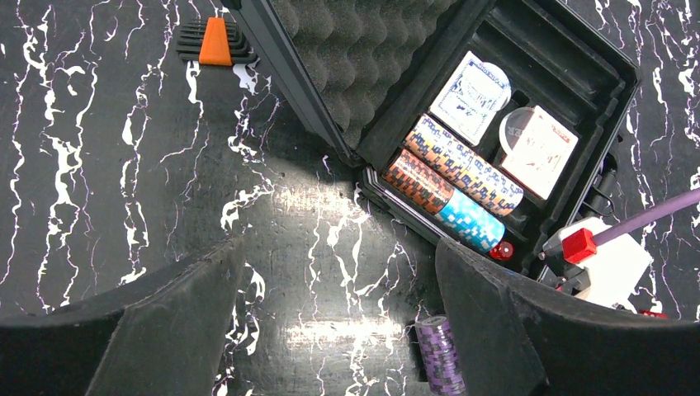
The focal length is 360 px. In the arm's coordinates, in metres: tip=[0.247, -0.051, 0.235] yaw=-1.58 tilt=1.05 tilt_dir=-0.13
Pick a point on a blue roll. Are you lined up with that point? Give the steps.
Blue roll: pixel (477, 227)
Going straight down, the gripper lands at: (294, 251)
Gap right in the picture ≈ 0.178 m
Gap up in the picture ≈ 0.026 m
Picture right, in the arm's axes = (cos(yaw), sin(yaw)) = (cos(-1.58), sin(-1.58)) = (-0.009, -1.000)
Picture up, in the arm's axes = (-sin(yaw), cos(yaw)) = (1.000, -0.009)
Move = gap right · picture right + gap up · picture up = 0.178 · (-0.009, -1.000) + 0.026 · (1.000, -0.009) = (0.024, -0.178) m
Target = tip + move = (0.247, -0.051) + (0.024, -0.178) = (0.271, -0.229) m
Length of the move = √(0.024² + (-0.178)²) = 0.180 m
Lined up (within 0.02 m)? 0.180 ≥ 0.02, so no
